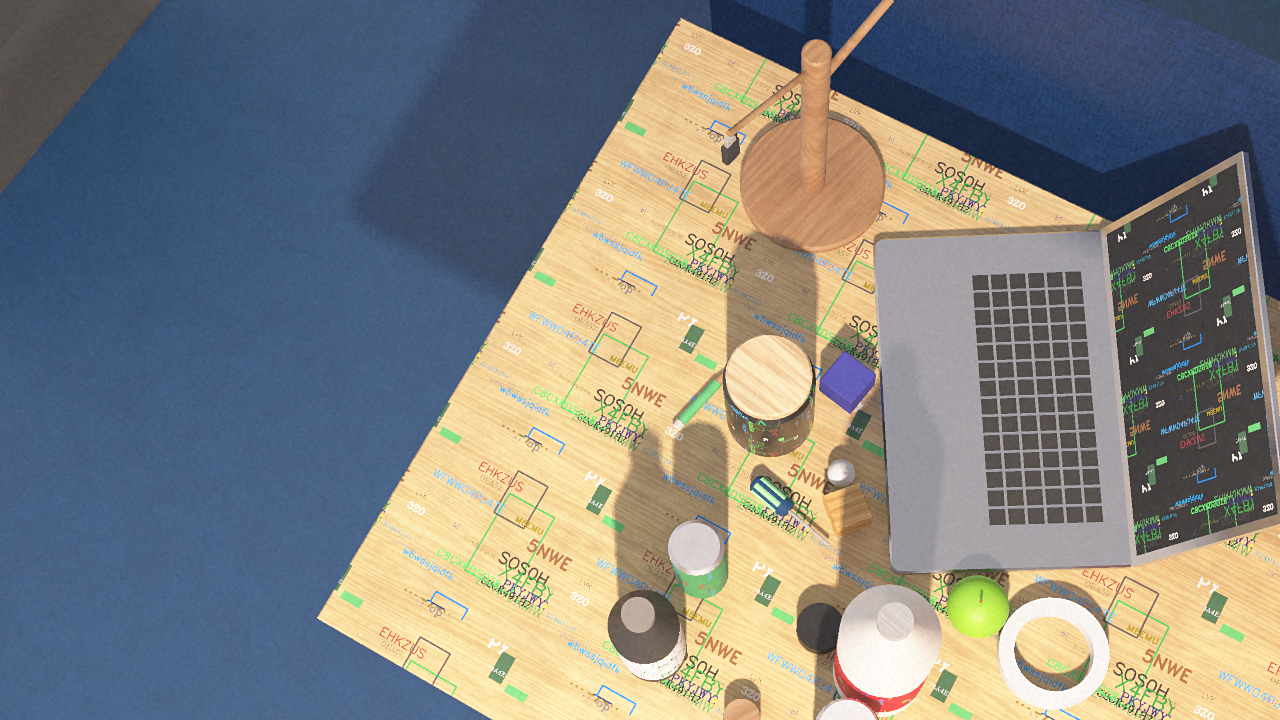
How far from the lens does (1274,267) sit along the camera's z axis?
2.03 meters

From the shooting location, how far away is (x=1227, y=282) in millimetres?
1743

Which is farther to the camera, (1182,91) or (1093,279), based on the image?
(1093,279)

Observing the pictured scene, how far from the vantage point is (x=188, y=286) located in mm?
3018

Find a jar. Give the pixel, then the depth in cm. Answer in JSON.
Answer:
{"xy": [769, 395], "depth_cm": 176.6}

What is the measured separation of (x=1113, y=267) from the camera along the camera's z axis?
1.91 metres

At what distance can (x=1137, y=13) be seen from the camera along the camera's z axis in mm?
1726

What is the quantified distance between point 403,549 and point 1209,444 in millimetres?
797

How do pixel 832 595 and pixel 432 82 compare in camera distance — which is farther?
pixel 432 82

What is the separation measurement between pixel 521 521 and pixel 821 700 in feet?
1.15

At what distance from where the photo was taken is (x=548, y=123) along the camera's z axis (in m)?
3.06

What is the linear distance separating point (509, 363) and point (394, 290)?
1.07m

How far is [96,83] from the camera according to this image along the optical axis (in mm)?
3140

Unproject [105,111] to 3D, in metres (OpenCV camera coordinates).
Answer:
(-0.894, -0.416, 3.123)

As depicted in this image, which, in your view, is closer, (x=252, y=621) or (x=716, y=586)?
(x=716, y=586)

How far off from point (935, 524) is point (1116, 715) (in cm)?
25.0

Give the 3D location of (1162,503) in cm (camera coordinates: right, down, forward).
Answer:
(50.3, 13.8, 179.6)

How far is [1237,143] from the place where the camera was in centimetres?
183.0
